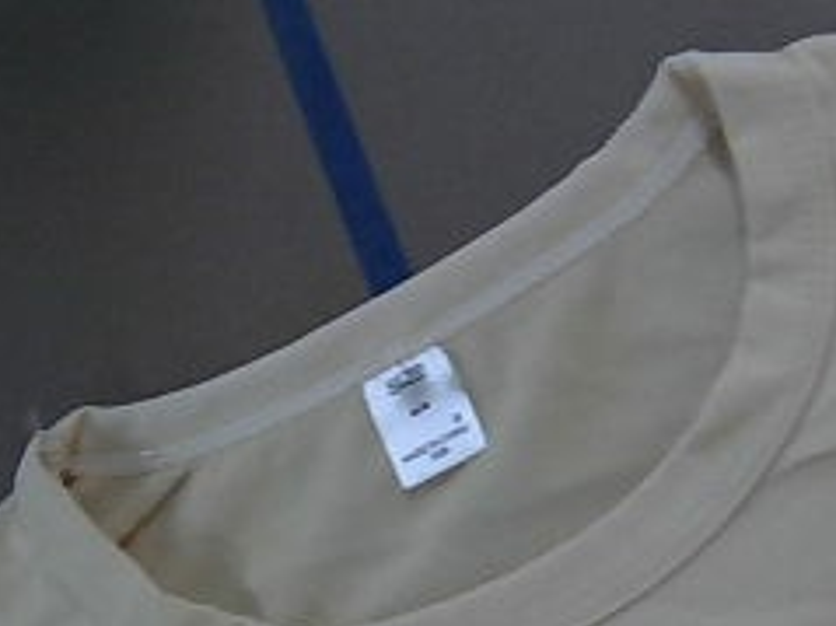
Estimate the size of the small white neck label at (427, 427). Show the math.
Physical span ~ 2.6 cm
Opposite edges: (396, 364), (449, 470)
Span in pixels = sqrt((449 - 396)**2 + (470 - 364)**2) = 119 px
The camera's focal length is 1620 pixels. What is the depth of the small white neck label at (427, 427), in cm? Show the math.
Depth = focal length * physical span / span in pixels = 1620 * 2.6 / 119 = 35.4 cm
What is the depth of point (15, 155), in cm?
38.5
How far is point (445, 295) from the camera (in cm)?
34.6
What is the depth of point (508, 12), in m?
0.347
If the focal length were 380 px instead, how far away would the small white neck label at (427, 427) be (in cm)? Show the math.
Depth = focal length * physical span / span in pixels = 380 * 2.6 / 119 = 8.3 cm
